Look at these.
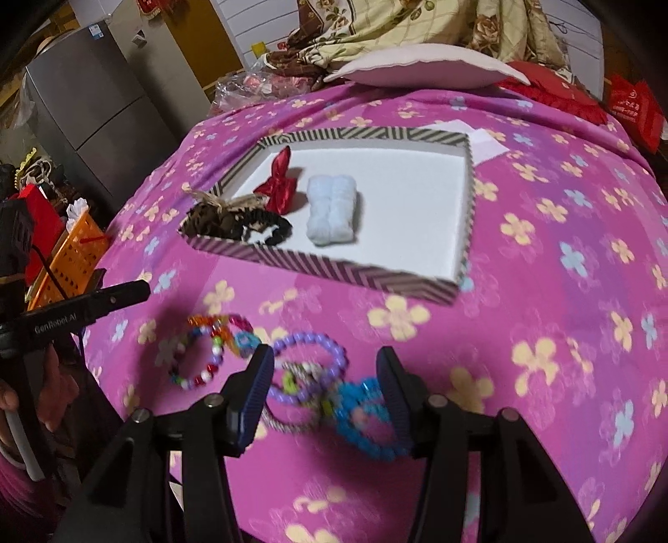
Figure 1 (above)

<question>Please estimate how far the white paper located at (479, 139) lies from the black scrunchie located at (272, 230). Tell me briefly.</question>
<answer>My estimate is 32.9 centimeters.</answer>
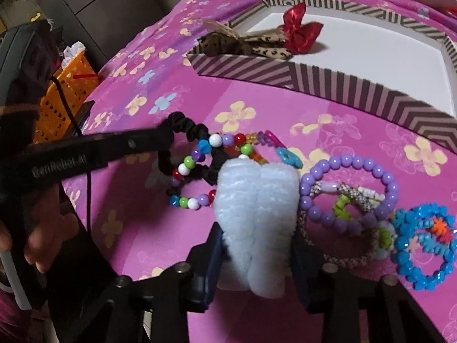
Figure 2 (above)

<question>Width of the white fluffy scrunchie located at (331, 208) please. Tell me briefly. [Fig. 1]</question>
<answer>Something like 4.3 centimeters.</answer>
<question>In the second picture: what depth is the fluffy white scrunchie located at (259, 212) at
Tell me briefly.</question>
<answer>I'd estimate 10.8 centimeters.</answer>
